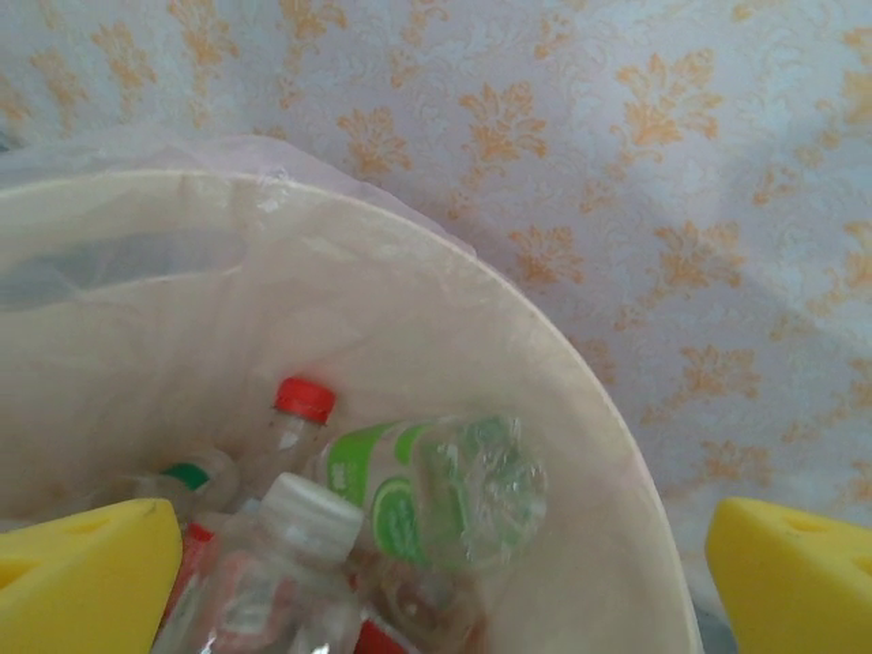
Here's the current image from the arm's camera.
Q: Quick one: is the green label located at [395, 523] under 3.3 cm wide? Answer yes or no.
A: yes
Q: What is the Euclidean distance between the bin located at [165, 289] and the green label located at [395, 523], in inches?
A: Roughly 5.2 in in a straight line.
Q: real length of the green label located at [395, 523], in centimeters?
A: 3.2 cm.
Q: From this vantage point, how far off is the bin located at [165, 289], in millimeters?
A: Depth: 211 mm.
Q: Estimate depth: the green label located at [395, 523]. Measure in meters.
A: Roughly 0.217 m from the viewpoint.
